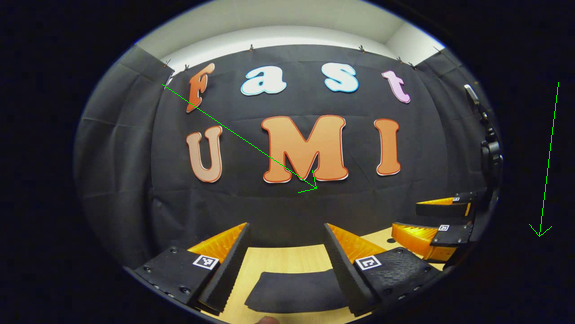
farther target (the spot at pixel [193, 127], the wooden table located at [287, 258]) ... the spot at pixel [193, 127]
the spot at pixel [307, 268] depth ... 39.0 cm
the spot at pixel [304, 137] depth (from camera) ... 57.0 cm
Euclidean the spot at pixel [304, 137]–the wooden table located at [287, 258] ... 57.4 cm
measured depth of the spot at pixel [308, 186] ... 58.0 cm
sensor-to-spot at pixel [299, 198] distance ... 58.3 cm
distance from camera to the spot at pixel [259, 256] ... 49.1 cm
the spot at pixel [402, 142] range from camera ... 51.7 cm
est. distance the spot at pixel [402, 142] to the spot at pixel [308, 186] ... 51.9 cm
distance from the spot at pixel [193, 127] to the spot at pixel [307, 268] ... 90.9 cm
